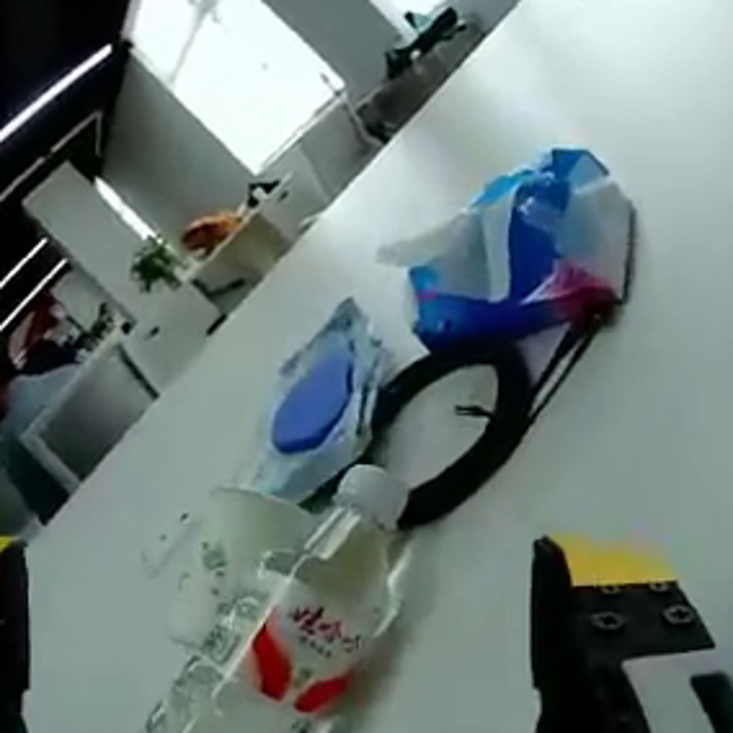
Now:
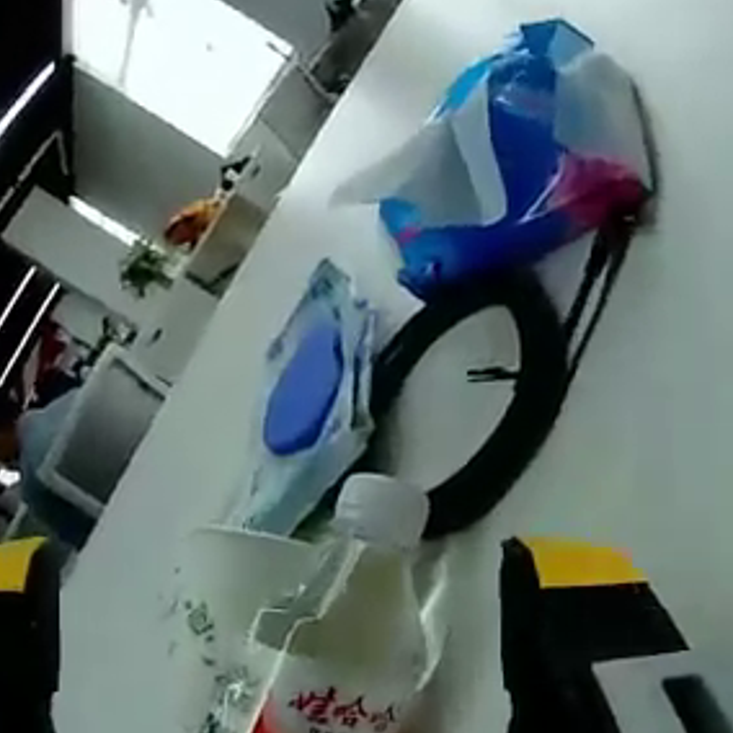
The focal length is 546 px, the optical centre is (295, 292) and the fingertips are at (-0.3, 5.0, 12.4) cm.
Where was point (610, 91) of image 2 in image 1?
[609, 217]
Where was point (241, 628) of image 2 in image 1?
[250, 565]
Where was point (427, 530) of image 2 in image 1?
[401, 518]
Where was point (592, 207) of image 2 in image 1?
[572, 305]
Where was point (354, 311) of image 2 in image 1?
[369, 346]
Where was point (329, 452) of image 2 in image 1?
[331, 453]
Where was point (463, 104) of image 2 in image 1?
[494, 203]
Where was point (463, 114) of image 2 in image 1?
[492, 213]
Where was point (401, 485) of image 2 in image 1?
[391, 479]
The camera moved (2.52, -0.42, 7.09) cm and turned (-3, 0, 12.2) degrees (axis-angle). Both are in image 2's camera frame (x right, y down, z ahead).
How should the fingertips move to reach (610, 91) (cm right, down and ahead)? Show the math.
In image 1: (609, 217)
Lens distortion: too large to triangulate
Depth ≈ 21.6 cm
Right of the camera ≈ 15.0 cm
Down from the camera ≈ -9.6 cm
From the fingertips = (right, down, depth) - fingertips = (15.0, -9.6, 21.6) - (-0.3, 5.0, 12.4) = (15.3, -14.6, 9.2) cm
If I closed now, would that point be between the fingertips? no
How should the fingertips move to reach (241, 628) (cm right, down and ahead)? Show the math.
In image 1: (250, 565)
Lens distortion: too large to triangulate
Depth ≈ 18.0 cm
Right of the camera ≈ -2.1 cm
Down from the camera ≈ 12.9 cm
From the fingertips = (right, down, depth) - fingertips = (-2.1, 12.9, 18.0) - (-0.3, 5.0, 12.4) = (-1.8, 7.9, 5.6) cm
If I closed now, would that point be between the fingertips? no
